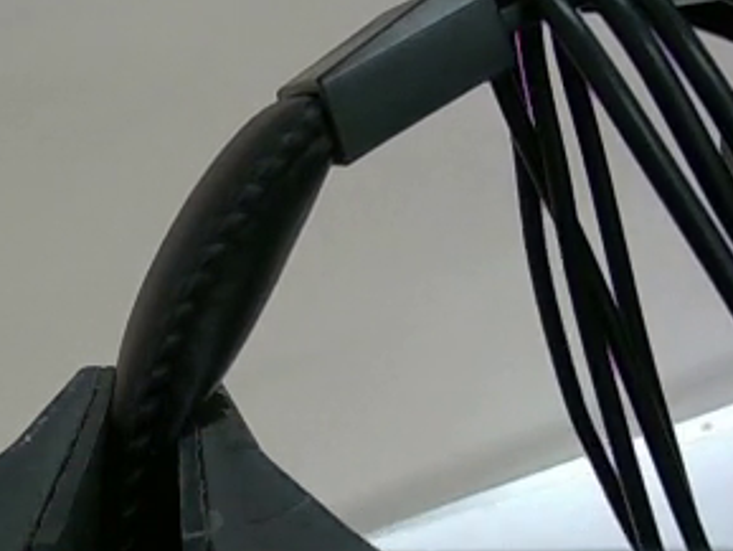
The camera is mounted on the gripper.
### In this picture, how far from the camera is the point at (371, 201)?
Around 51.6 cm

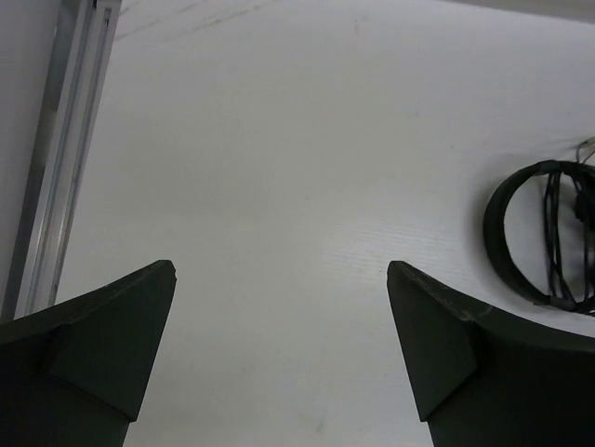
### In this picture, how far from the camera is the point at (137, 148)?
Around 40.5 cm

